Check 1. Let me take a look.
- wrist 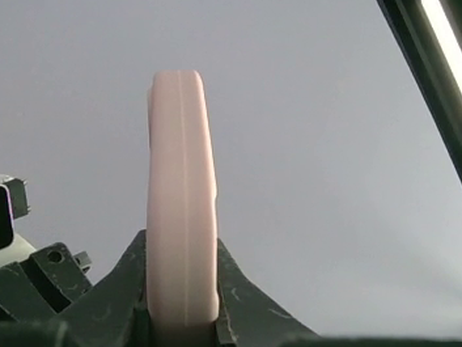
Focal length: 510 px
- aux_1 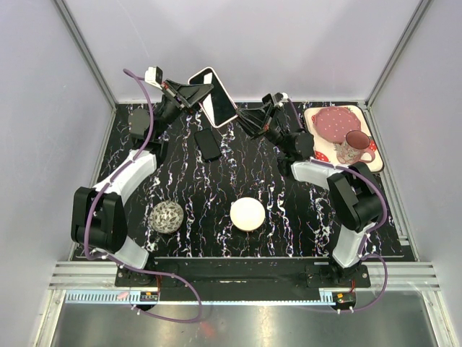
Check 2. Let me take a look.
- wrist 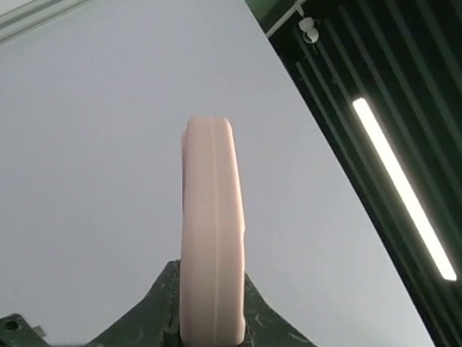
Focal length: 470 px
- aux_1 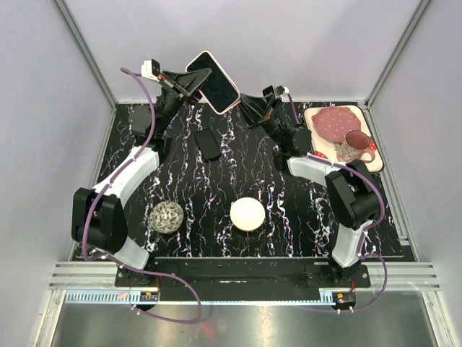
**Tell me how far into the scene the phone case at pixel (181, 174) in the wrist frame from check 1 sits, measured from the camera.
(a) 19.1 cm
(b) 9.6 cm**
b

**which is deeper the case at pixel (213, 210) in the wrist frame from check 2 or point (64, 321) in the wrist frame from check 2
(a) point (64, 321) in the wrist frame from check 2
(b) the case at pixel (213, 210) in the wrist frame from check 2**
a

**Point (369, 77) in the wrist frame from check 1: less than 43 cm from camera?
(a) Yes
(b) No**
b

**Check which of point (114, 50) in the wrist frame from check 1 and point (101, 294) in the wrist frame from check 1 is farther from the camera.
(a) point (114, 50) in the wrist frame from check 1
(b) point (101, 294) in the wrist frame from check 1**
a

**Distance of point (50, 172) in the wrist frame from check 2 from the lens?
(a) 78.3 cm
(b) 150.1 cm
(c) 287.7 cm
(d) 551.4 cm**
a

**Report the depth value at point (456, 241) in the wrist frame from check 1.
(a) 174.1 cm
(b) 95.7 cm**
b

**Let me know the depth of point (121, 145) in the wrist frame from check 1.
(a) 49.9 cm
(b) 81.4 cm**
b

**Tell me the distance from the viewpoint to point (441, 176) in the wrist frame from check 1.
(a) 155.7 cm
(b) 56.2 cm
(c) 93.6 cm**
c

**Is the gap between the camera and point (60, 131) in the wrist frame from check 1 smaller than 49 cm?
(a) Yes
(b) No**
b

